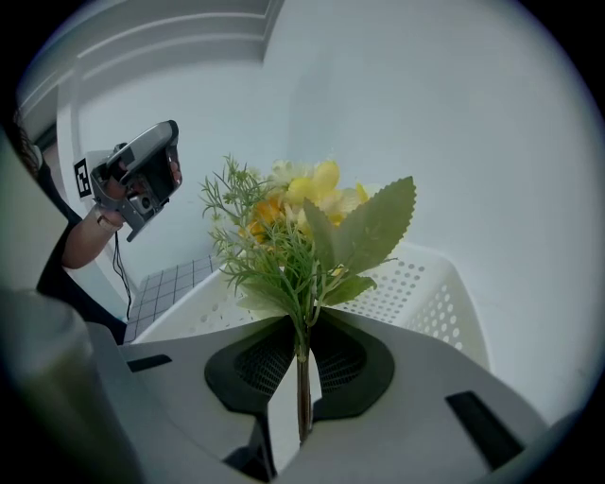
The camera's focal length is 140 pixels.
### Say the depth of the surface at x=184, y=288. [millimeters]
Approximately 404 mm.

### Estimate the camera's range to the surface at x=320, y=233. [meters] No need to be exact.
Approximately 0.10 m.

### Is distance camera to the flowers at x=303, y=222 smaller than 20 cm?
Yes.

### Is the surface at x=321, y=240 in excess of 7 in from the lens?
No.

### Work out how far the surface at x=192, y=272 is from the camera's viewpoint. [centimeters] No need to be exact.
Approximately 47 cm.

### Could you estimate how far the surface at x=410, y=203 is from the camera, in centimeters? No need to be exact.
Approximately 8 cm.

